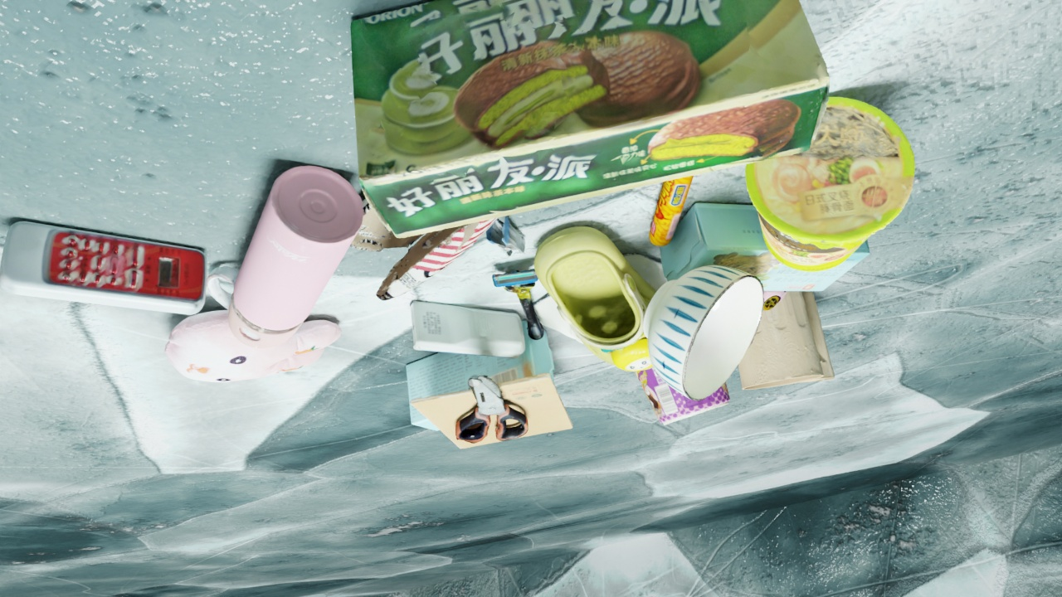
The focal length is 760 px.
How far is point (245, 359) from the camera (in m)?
0.711
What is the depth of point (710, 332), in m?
0.620
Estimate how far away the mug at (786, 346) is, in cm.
82.3
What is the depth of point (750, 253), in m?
0.673
